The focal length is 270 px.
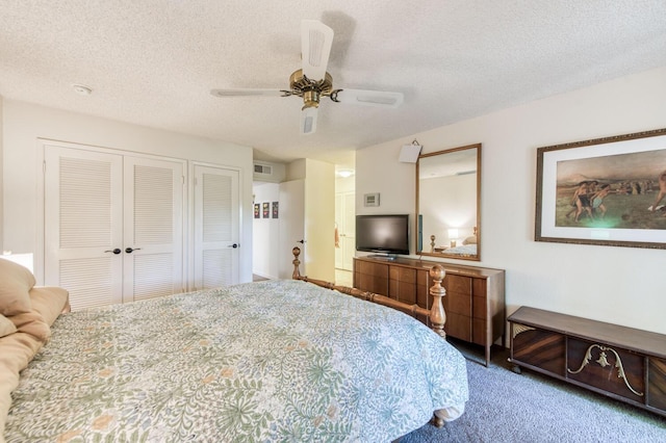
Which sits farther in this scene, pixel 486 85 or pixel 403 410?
pixel 486 85

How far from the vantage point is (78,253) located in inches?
116

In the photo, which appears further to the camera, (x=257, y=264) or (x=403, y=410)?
(x=257, y=264)

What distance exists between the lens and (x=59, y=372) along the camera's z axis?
1.00 m

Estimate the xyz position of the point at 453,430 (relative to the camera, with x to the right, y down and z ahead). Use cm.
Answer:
(74, 129, 169)

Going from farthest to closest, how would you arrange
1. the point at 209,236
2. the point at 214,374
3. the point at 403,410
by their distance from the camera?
1. the point at 209,236
2. the point at 403,410
3. the point at 214,374

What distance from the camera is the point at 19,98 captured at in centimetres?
256

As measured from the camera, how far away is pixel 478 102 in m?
2.61

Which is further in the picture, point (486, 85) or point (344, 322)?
point (486, 85)

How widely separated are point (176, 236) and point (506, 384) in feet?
12.7

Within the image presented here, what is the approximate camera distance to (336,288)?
2.25 meters

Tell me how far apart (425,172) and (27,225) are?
4.27 m

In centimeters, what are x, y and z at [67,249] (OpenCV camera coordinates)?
(-282, 29, 289)

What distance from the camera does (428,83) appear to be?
2252 millimetres

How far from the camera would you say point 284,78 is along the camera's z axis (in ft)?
7.08

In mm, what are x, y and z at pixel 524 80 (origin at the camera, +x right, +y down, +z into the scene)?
(1550, -1138, 2203)

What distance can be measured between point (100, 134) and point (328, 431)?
3727mm

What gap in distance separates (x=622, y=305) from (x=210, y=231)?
14.5 feet

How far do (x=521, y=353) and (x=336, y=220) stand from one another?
5.35 m

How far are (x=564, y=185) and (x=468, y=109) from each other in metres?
1.12

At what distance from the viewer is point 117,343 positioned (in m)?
1.25

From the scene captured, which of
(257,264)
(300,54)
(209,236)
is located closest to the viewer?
(300,54)

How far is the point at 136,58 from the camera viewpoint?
191 centimetres
